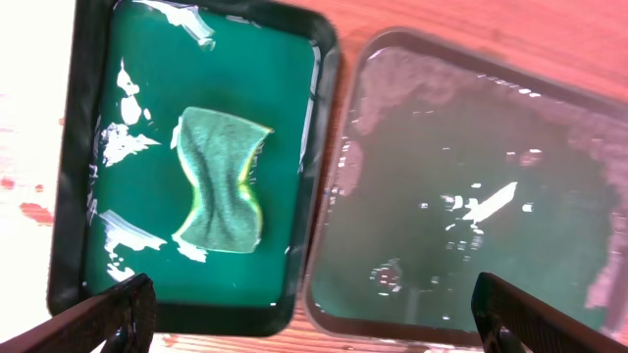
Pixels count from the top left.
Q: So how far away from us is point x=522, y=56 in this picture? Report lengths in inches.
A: Roughly 13.1 inches.
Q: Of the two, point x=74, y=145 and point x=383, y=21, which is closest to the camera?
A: Point x=74, y=145.
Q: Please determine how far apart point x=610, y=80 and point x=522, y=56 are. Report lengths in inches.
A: Roughly 4.8 inches.
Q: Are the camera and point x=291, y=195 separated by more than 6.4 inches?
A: Yep.
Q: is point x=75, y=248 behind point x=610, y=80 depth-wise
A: Nope.
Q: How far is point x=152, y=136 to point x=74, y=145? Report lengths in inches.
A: Roughly 2.1 inches.
